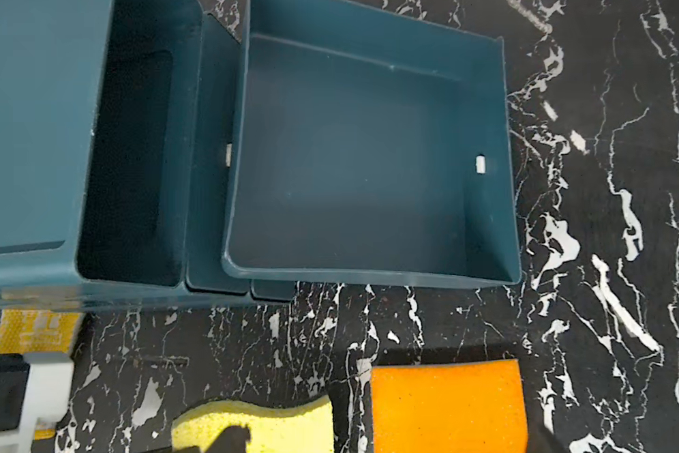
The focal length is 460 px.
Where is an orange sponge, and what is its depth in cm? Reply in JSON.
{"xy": [448, 411], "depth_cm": 34.1}
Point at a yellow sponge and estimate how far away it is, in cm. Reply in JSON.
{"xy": [290, 450], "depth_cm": 33.3}
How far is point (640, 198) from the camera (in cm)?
36.0
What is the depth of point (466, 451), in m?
0.33
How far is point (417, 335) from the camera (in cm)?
38.1
